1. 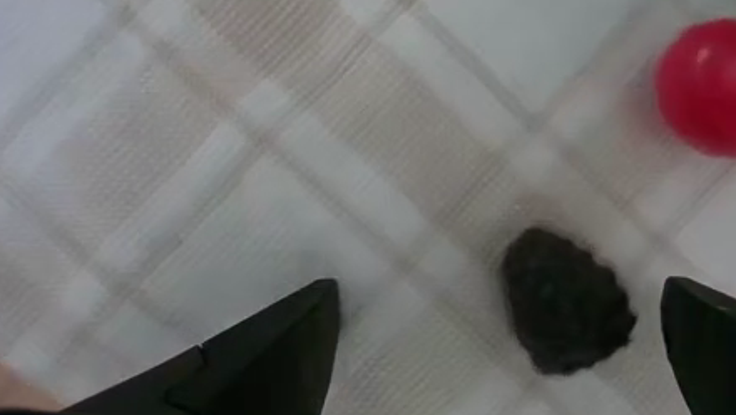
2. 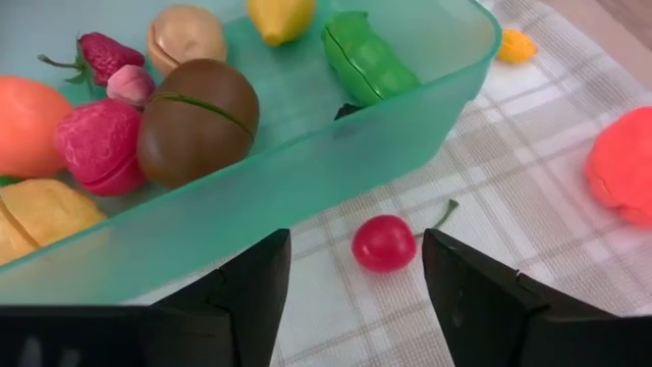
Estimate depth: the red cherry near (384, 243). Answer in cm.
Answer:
13.1 centimeters
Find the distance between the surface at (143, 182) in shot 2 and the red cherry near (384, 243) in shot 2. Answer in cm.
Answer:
12.4 centimeters
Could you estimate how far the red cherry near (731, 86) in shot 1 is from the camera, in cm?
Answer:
8.7 centimeters
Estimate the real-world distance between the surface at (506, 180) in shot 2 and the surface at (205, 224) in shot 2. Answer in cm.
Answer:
13.6 centimeters
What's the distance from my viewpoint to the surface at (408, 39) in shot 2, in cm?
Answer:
16.6 centimeters
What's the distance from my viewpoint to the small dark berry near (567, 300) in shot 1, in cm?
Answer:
9.3 centimeters
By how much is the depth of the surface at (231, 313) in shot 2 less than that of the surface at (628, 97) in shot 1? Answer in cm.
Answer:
4.6 centimeters
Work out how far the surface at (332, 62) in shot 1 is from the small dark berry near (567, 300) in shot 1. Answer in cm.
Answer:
6.4 centimeters
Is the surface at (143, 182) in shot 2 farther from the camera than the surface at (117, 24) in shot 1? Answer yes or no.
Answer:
yes
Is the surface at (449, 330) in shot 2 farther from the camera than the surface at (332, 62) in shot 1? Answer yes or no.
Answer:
no
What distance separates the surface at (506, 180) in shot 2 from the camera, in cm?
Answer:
15.6 centimeters
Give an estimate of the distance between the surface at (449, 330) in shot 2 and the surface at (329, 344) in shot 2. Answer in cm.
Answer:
6.3 centimeters
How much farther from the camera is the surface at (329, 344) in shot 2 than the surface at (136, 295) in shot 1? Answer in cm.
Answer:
2.5 centimeters
